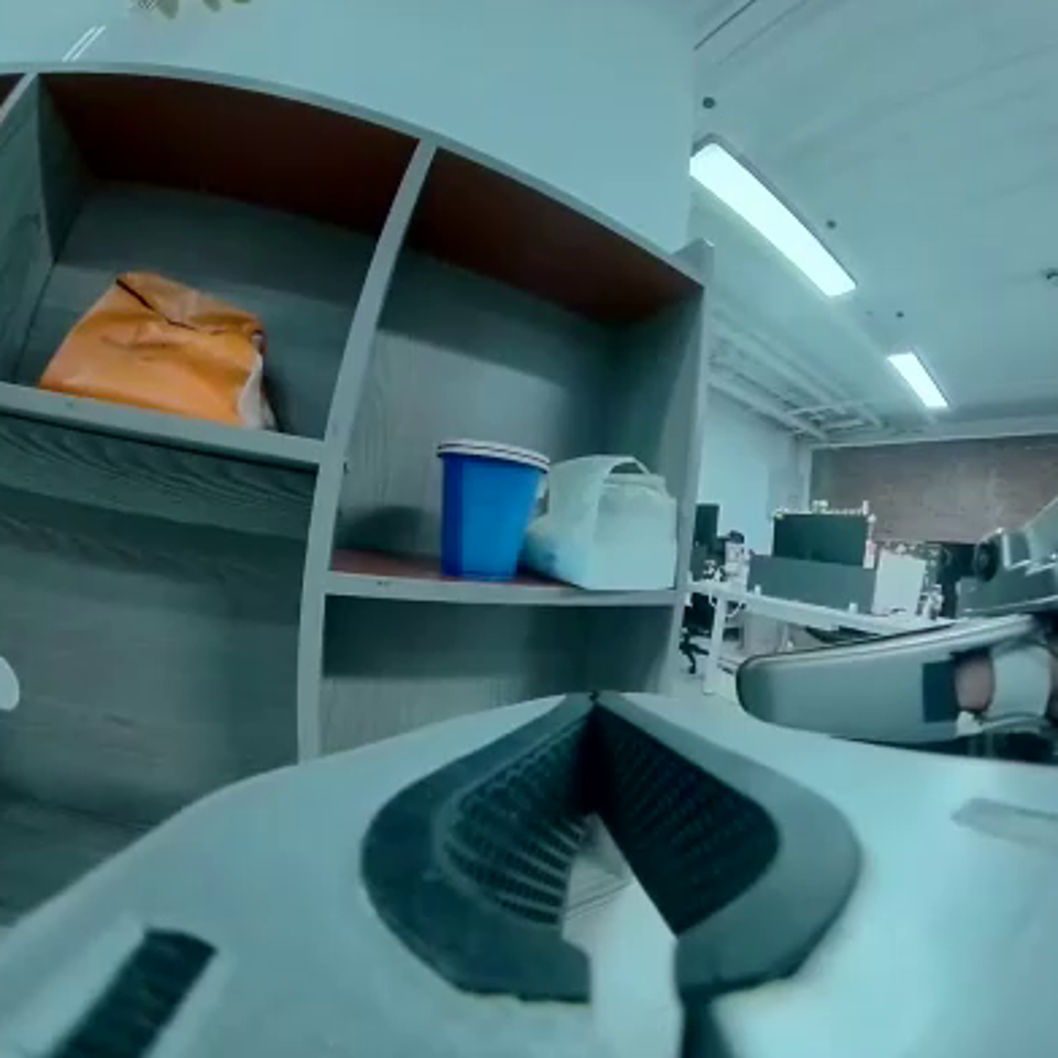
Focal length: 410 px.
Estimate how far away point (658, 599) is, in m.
0.305
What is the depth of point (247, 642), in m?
0.265
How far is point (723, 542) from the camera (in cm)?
311.5
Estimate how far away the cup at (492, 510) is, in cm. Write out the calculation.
Actual span ~ 6.0 cm
Edge pixels: (442, 510), (534, 510)
Span in the image = 534 - 442 = 92 px
Distance = focal length * actual span / span in the image = 410 * 6.0 / 92 = 26.7 cm
